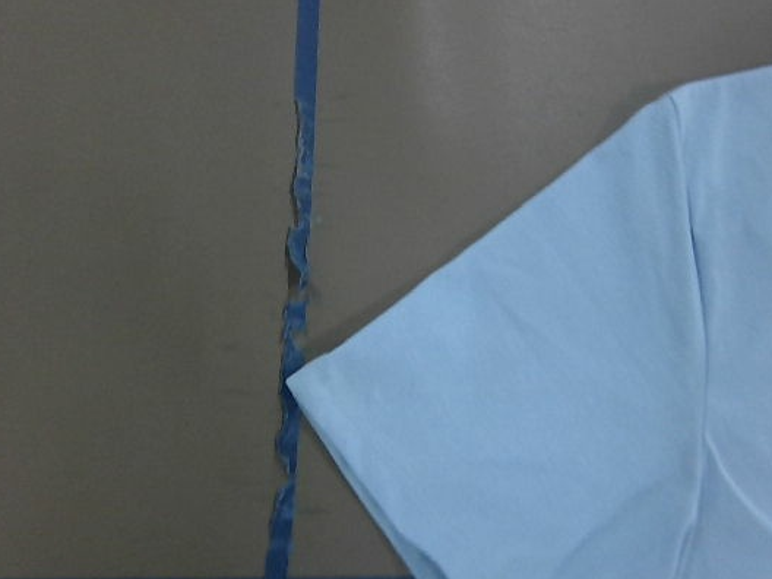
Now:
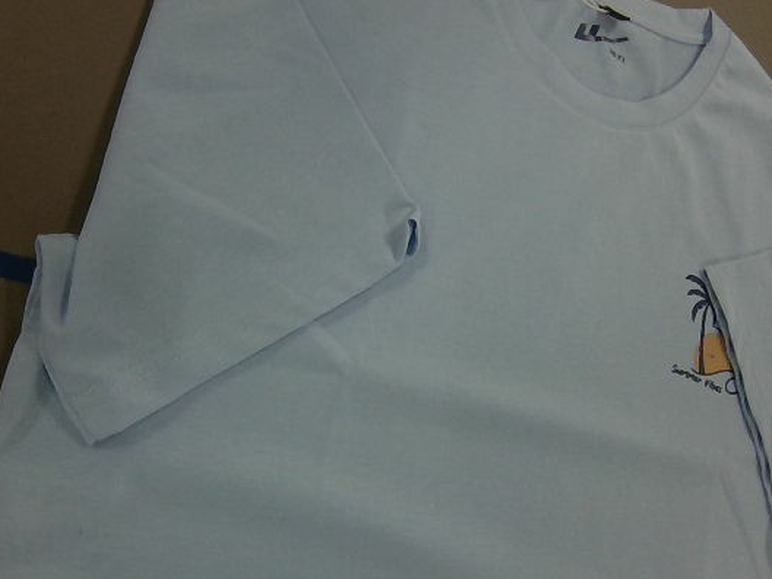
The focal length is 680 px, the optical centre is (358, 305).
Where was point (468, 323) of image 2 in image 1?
out of view
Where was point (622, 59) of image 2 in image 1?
out of view
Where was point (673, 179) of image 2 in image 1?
out of view
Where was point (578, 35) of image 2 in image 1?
out of view
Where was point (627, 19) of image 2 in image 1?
out of view
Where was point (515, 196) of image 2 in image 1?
out of view
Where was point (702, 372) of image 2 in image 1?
out of view
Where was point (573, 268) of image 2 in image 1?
out of view
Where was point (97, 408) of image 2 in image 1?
out of view
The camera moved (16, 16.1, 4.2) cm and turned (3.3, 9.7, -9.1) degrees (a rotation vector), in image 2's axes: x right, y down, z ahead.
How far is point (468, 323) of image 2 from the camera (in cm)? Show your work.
Match in image 1: out of view, so can't triangulate
Depth ≈ 33.9 cm
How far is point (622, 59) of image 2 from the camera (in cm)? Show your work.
Match in image 1: out of view, so can't triangulate
Depth ≈ 41.1 cm
